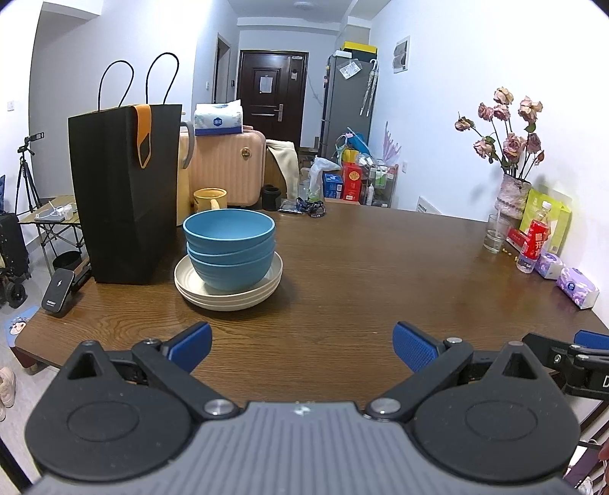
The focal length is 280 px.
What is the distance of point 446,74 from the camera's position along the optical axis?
1.39 meters

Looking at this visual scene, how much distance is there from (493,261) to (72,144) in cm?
103.8

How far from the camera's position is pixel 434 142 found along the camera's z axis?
1.66 meters

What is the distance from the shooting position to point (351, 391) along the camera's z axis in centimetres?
33.8

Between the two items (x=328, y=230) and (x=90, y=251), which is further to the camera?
(x=328, y=230)

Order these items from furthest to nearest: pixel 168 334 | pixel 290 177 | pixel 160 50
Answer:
pixel 160 50 → pixel 290 177 → pixel 168 334

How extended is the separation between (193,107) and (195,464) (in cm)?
322.7

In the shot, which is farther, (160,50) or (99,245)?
(160,50)

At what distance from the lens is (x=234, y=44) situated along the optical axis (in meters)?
3.70

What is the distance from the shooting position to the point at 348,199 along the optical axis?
2.30 metres

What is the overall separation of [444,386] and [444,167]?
1769 millimetres

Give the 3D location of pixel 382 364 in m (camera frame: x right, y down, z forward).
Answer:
(0.113, 0.161, 0.381)

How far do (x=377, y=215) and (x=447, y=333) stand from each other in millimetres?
556

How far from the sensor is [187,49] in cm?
216.9

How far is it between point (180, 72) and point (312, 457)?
3207 millimetres

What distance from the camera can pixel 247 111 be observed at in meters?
4.62

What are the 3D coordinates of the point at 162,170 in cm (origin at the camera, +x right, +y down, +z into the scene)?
(-29.3, -17.3, 51.8)

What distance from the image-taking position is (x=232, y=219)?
507mm

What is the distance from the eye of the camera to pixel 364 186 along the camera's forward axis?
2.41 metres

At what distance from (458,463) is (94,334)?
49.3 cm

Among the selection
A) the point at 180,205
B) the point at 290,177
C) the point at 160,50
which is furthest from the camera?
the point at 160,50

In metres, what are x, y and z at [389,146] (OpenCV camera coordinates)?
(0.809, -1.020, 2.500)
